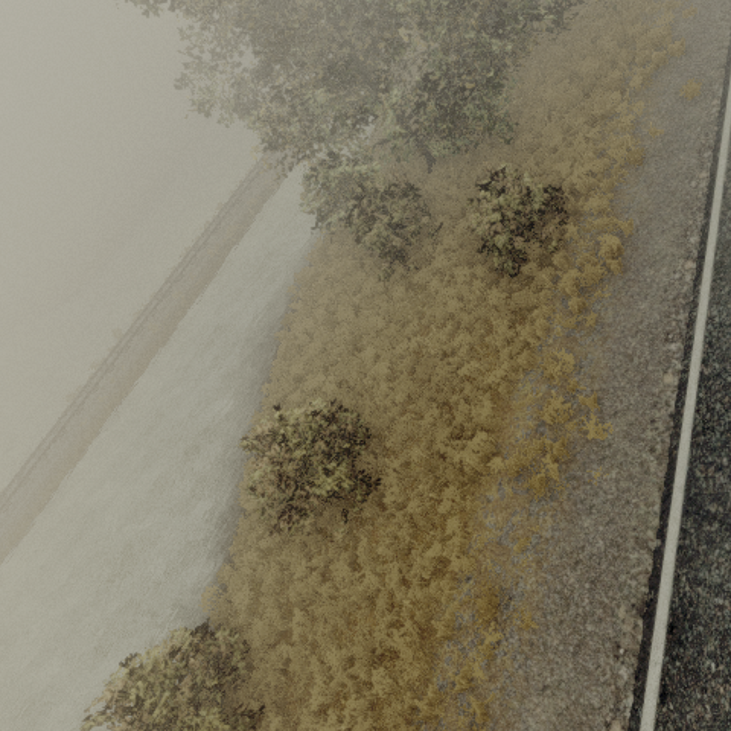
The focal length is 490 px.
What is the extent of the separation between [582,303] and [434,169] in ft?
37.5

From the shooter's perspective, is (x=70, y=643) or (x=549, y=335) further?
(x=70, y=643)

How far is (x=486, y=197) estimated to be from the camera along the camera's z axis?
494 inches

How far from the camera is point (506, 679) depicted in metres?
8.54

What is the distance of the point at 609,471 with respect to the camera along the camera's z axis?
30.0 ft

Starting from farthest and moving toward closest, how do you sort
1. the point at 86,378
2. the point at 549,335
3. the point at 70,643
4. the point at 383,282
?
the point at 86,378, the point at 70,643, the point at 383,282, the point at 549,335

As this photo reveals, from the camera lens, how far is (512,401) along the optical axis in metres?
11.6

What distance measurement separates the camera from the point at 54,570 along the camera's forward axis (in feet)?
74.4

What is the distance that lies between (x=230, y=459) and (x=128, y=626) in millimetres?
5803

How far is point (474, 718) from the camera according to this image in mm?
8577

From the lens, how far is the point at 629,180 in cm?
1276

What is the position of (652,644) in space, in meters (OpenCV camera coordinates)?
(4.31, 4.16, 7.33)

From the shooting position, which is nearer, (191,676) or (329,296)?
(191,676)

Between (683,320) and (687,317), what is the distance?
11cm

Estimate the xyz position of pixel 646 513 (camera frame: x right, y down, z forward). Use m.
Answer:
(4.90, 2.56, 8.35)

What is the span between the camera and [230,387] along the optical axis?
70.6 ft

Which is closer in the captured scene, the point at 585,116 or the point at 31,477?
the point at 585,116

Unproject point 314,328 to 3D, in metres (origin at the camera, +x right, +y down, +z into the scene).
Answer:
(-1.97, -1.54, 19.49)

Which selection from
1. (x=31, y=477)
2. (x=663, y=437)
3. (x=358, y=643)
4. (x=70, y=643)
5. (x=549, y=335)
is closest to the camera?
(x=663, y=437)

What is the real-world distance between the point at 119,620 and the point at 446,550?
42.2ft

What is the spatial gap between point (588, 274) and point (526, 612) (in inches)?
298

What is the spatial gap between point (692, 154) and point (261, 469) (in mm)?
13394
